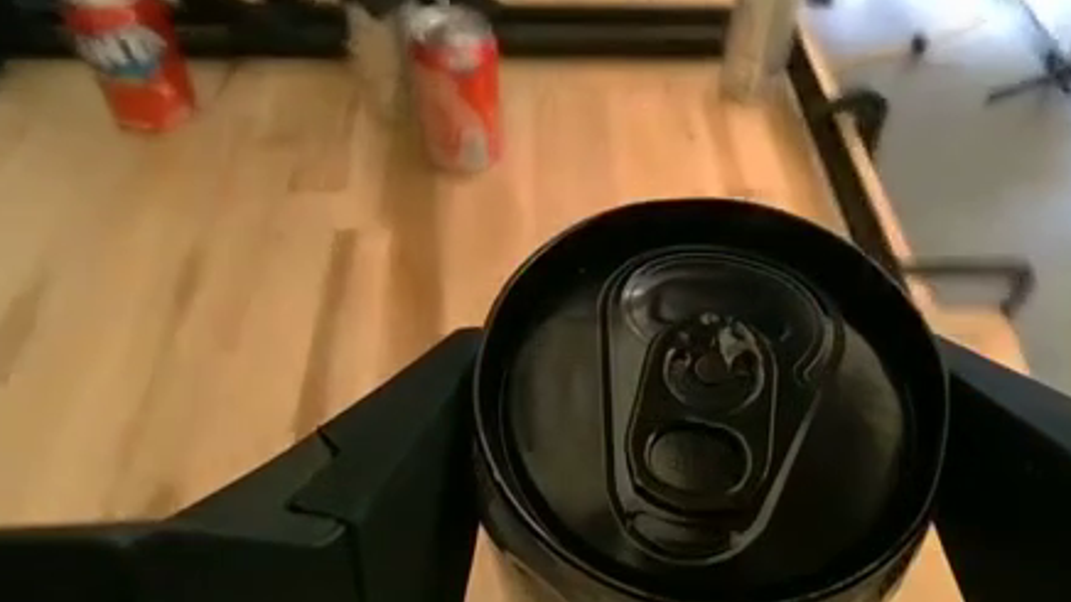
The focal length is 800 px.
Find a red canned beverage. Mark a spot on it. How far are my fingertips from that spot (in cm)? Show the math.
Where the fingertips would meet: pixel (719, 361), depth ≈ 10.9 cm
Red canned beverage: pixel (116, 13), depth ≈ 58.7 cm
Ahead = object depth - fingertip depth = 58.7 - 10.9 = 47.8 cm
Right of the fingertips ≈ -40.2 cm
Down from the fingertips ≈ -17.7 cm
Distance = √(ahead² + right² + down²) = √(47.8² + (-40.2)² + (-17.7)²) = 64.9 cm
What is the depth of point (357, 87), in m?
0.736
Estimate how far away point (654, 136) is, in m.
0.720
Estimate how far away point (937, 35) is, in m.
2.481
